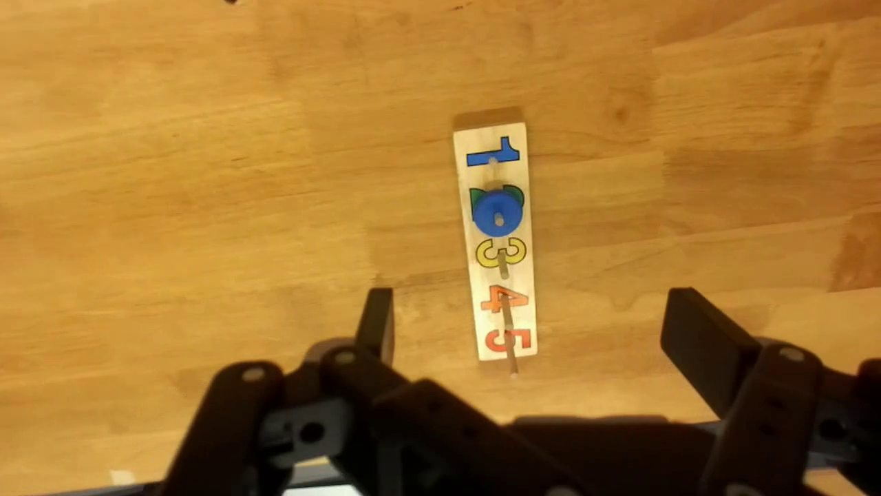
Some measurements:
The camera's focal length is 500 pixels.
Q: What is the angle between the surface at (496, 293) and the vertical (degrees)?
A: 87
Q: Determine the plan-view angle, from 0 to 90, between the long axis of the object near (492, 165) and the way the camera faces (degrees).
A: 8
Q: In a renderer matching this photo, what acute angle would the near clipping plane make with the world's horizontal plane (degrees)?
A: 27
